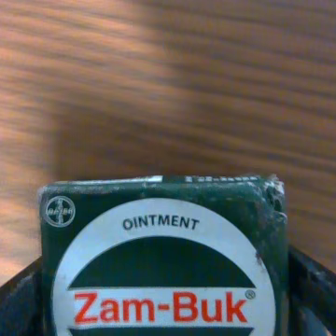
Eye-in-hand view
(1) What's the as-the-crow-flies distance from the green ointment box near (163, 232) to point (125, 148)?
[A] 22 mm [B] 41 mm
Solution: B
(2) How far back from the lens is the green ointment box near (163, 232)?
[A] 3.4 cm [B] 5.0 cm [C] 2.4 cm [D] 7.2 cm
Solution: D
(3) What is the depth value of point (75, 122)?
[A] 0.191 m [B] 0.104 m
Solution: B
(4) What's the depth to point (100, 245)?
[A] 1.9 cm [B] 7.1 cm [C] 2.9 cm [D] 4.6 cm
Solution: B
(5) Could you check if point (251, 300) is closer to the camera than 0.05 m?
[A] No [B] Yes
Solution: A
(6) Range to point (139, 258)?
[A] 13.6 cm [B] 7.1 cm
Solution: B
